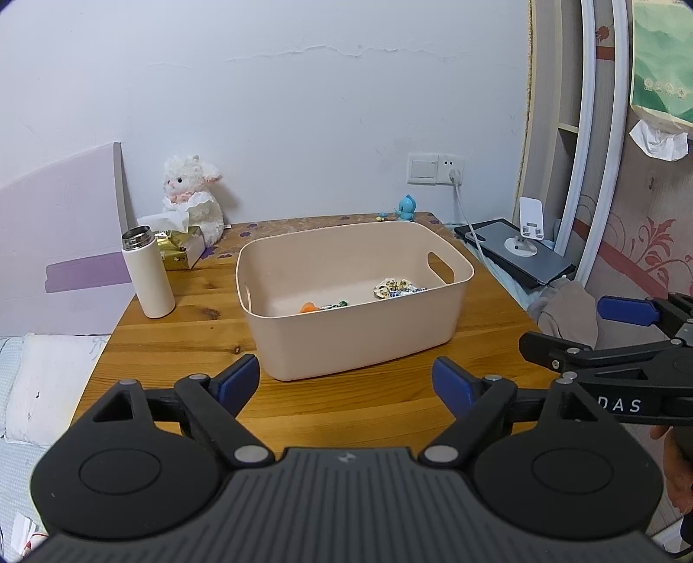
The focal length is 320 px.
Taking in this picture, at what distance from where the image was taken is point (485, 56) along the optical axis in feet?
2.220

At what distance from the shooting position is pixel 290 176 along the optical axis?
2.628 feet

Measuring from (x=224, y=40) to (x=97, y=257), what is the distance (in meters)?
0.658

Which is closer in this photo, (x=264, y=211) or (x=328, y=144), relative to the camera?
(x=328, y=144)

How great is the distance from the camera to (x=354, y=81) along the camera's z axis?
2.265 feet

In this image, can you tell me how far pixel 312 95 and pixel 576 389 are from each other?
31.57 inches

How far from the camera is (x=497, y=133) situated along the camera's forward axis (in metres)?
0.811

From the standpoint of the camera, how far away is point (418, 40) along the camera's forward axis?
64.4cm

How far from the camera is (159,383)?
377 mm

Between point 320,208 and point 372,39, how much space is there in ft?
1.580

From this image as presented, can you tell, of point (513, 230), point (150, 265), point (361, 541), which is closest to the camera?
point (361, 541)

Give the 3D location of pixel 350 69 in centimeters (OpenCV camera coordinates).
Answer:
(1.0, -51.9, 67.2)

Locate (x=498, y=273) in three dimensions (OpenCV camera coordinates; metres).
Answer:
(0.381, -0.019, 0.742)

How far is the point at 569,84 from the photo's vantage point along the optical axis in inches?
26.94

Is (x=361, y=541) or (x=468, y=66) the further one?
(x=468, y=66)

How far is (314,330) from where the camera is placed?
33.5cm

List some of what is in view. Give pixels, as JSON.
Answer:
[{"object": "bin", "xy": [352, 299]}]

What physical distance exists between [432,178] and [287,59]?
1.675 ft
